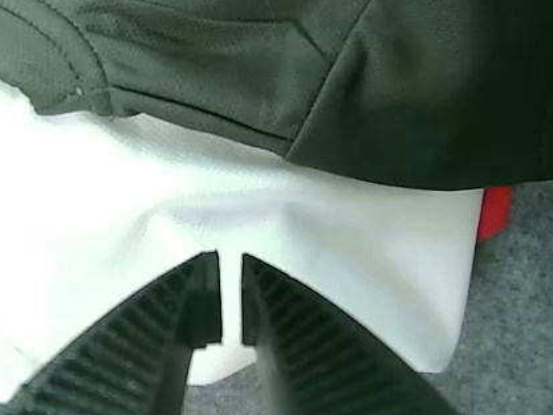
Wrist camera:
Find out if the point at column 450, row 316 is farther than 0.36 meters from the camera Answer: No.
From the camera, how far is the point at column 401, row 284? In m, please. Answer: 0.189 meters.
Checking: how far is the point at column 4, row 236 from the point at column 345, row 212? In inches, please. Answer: 3.8 inches.
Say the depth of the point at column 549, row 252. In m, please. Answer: 0.238 meters.
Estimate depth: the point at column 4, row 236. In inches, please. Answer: 6.6 inches.
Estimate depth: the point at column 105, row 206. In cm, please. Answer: 15.8 centimeters.
